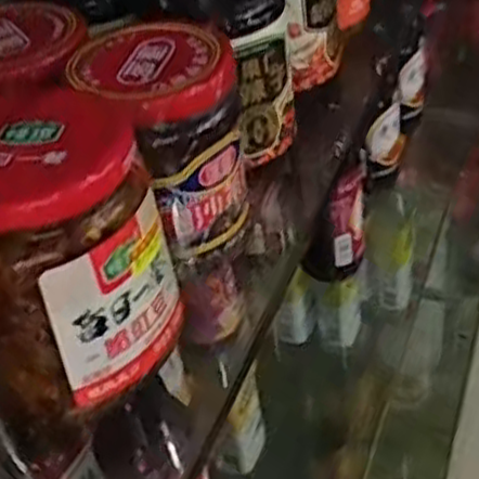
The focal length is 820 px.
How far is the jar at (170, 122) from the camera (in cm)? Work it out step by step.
Opposite edges: (104, 33), (232, 241)
Actual size ≈ 9.8 cm
Apparent size = √((232 - 104)² + (241 - 33)²) = 244 px
Depth = focal length × actual size / apparent size = 820 × 9.8 / 244 = 32.9 cm
